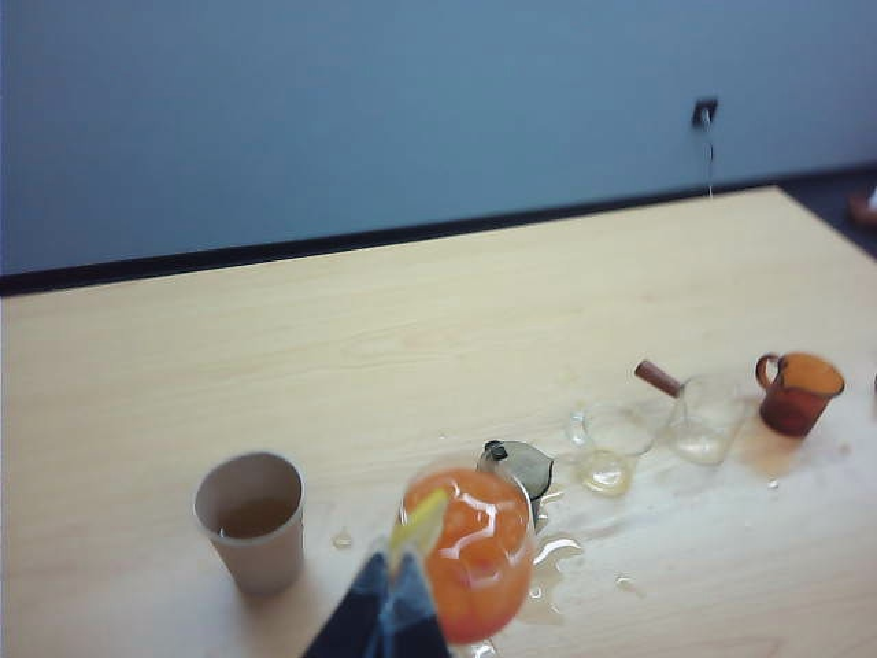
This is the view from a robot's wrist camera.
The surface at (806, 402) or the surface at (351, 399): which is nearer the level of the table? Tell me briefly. It's the surface at (351, 399).
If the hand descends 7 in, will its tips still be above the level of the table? yes
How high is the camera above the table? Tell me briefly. The camera is at 18.3 in.
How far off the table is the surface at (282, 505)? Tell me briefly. It's 1.7 in up.
